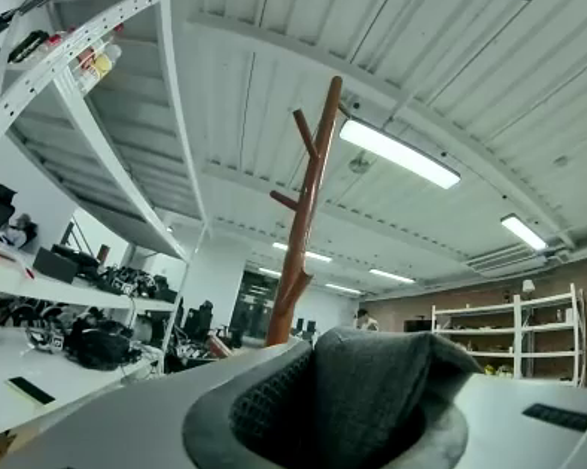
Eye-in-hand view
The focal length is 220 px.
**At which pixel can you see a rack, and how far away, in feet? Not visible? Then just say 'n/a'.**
x=303, y=213, 1.2 feet

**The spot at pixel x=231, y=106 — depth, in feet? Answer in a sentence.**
In camera coordinates, the spot at pixel x=231, y=106 has a depth of 6.8 feet.

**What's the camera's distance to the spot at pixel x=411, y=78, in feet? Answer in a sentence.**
The spot at pixel x=411, y=78 sits 4.5 feet from the camera.

